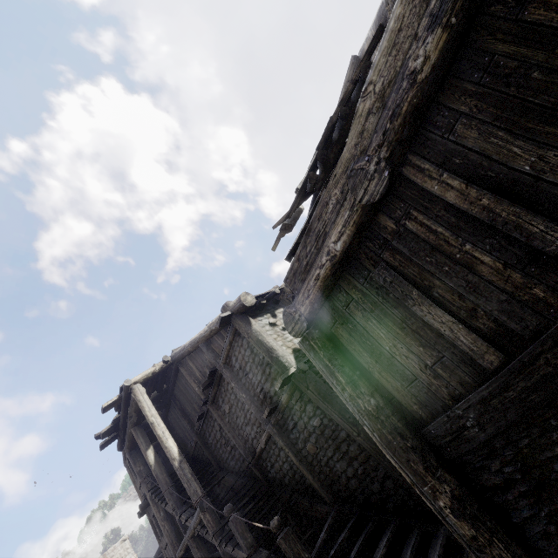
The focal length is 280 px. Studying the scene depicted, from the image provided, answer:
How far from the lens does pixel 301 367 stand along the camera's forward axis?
7.79 meters

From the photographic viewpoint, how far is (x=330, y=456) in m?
7.70

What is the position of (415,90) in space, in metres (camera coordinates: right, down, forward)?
(1.40, -1.93, 2.86)

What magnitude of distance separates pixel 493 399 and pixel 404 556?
17.2 ft

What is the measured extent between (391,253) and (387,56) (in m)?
2.18

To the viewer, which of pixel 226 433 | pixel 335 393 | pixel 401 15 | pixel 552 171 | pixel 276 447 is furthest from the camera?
pixel 226 433

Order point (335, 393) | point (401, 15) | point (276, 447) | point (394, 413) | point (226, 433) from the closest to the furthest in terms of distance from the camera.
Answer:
1. point (401, 15)
2. point (394, 413)
3. point (335, 393)
4. point (276, 447)
5. point (226, 433)

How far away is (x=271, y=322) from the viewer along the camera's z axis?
9.60 meters

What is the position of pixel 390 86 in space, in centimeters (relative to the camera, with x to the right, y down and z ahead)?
(124, -214, 311)

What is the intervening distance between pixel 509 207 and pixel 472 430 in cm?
241

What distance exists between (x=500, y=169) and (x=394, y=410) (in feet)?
10.1

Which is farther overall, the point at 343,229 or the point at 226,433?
the point at 226,433

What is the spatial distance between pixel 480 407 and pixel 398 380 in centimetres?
90

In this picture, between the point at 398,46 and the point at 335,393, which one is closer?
the point at 398,46

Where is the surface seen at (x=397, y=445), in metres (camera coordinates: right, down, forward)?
(1.50, 2.12, 3.54)

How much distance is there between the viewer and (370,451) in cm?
670

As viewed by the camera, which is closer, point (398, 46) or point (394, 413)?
point (398, 46)

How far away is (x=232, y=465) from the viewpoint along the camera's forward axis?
1141 centimetres

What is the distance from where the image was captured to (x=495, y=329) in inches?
111

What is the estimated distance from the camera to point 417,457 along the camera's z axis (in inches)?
135

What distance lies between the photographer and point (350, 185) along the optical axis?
11.6 ft

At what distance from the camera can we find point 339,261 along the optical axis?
153 inches

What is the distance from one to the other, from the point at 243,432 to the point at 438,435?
8654mm
